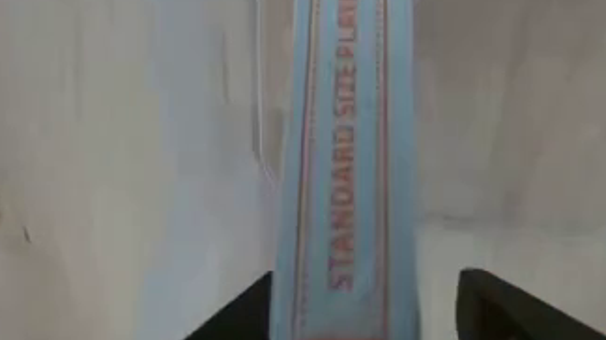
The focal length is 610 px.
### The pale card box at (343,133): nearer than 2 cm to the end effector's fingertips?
No.

